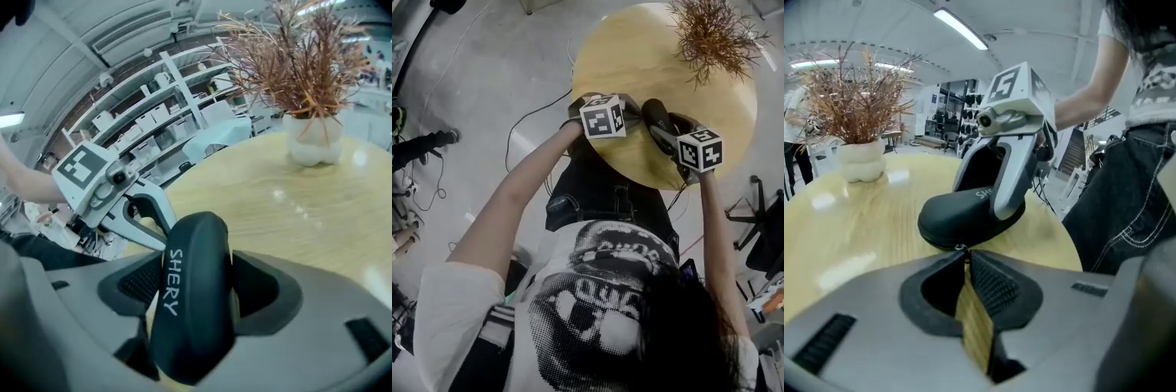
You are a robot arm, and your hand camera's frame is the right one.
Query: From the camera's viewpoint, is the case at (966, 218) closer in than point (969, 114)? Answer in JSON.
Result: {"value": true}
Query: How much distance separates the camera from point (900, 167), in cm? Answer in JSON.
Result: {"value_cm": 26.3}
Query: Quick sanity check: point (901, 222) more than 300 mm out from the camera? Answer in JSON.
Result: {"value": false}
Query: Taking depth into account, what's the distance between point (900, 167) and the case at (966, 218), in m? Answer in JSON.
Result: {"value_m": 0.276}
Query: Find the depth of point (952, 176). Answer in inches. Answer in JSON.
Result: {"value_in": 11.4}
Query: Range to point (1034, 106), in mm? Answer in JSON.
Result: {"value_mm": 94}
